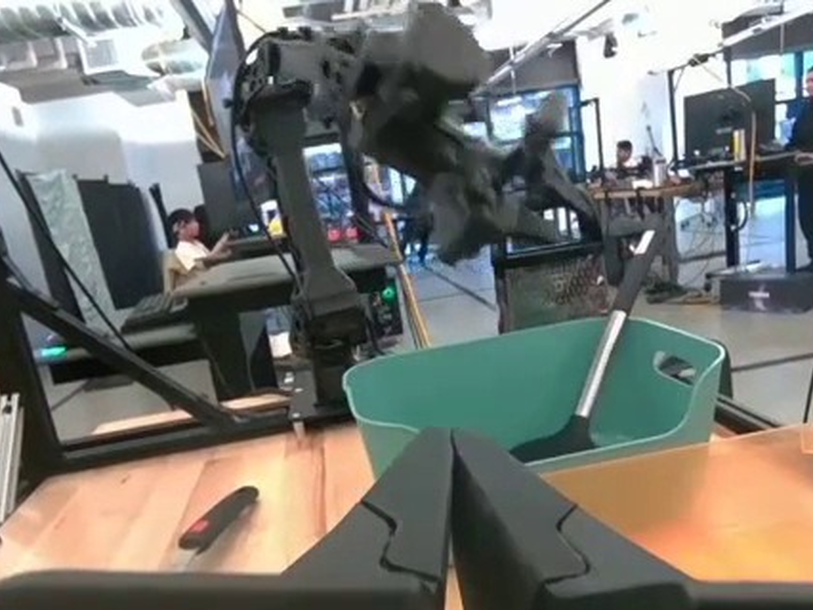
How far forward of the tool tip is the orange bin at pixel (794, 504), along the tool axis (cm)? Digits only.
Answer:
27.4
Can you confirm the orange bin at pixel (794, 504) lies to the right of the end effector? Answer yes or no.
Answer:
yes
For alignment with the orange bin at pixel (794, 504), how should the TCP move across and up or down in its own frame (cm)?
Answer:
27.2 to the right, 20.2 down
